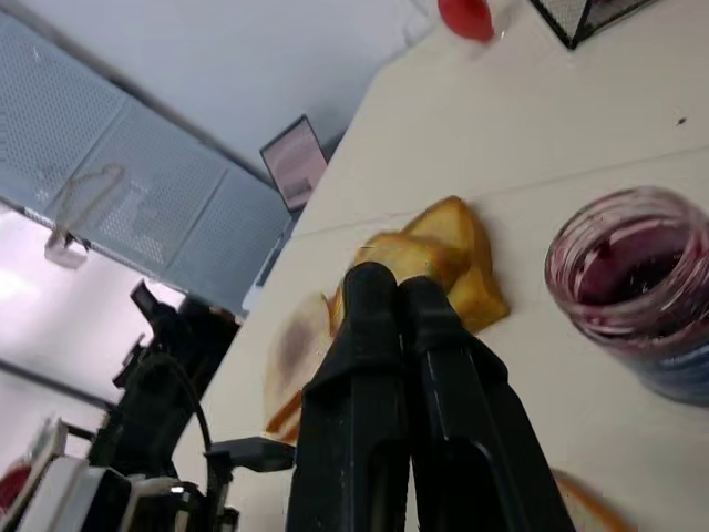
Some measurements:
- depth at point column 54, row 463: 21 centimeters
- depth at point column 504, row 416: 6 centimeters
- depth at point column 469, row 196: 38 centimeters
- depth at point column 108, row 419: 24 centimeters
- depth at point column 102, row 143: 135 centimeters
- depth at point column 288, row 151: 113 centimeters
